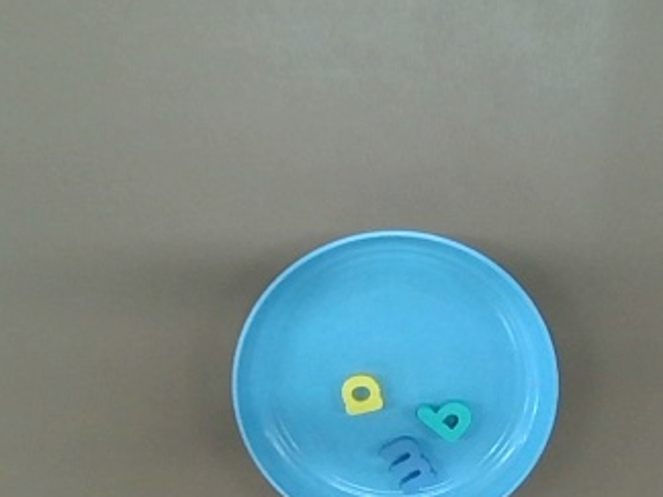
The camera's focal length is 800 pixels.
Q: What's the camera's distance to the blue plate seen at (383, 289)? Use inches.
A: about 19.1 inches
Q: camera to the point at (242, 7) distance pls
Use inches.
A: about 18.6 inches
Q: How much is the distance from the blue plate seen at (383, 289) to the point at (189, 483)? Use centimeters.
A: about 18.6 centimeters
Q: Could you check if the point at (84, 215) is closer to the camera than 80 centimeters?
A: yes
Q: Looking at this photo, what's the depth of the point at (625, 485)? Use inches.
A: about 19.6 inches
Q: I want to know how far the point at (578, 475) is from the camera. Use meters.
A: about 0.500 meters
